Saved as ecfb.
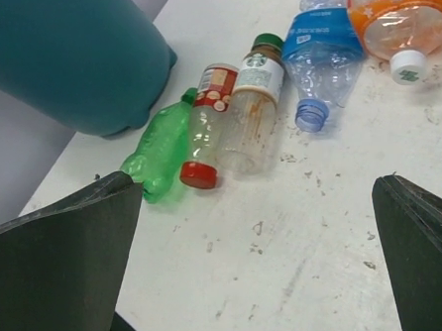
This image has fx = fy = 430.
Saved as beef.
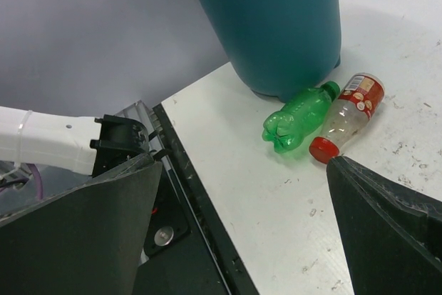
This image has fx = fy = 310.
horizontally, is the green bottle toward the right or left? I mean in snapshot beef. Right
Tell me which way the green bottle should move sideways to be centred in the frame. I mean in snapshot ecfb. Right
